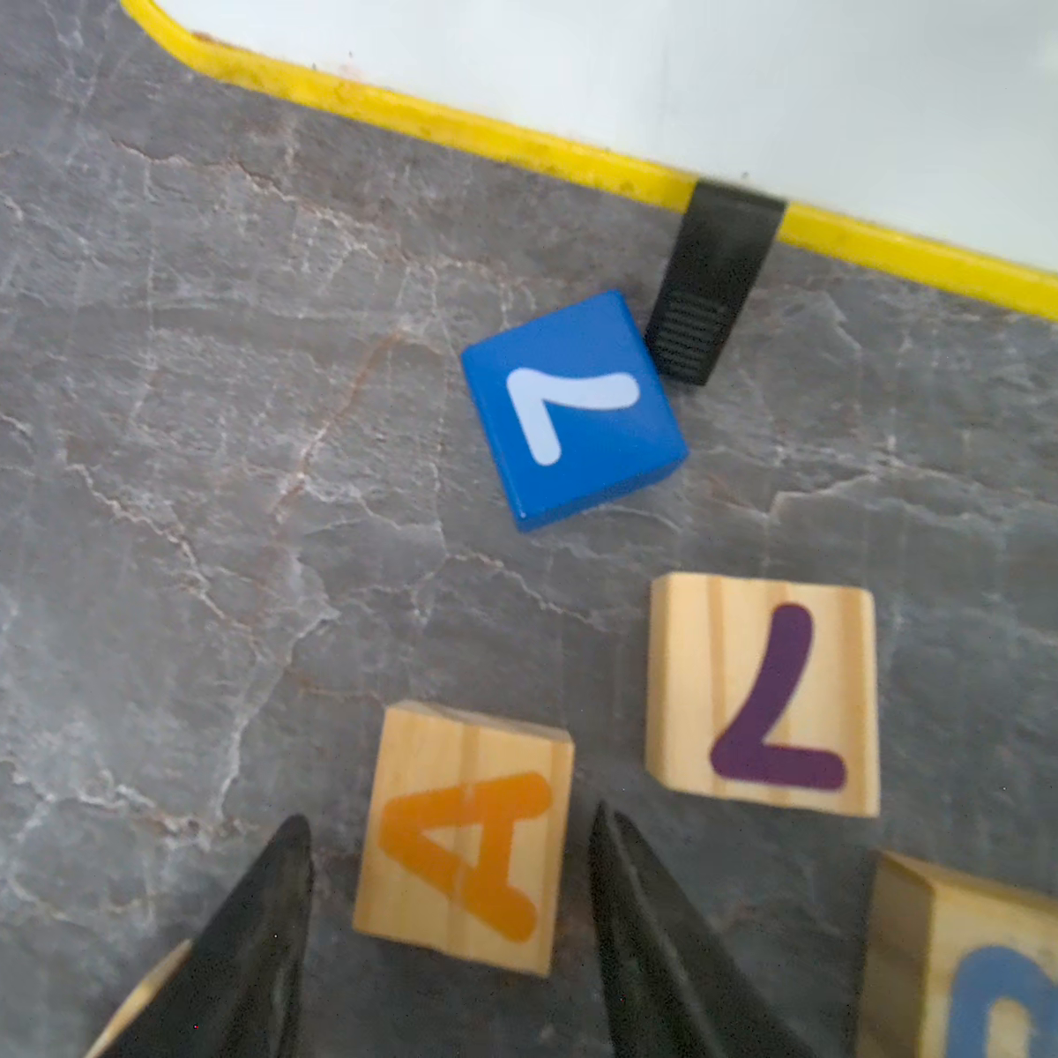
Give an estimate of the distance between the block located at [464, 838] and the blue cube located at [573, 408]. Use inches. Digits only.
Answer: 2.5
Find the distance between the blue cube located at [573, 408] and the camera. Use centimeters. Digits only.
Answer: 9.6
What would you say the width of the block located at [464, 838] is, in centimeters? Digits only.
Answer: 2.9
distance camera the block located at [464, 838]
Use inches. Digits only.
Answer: 3.4
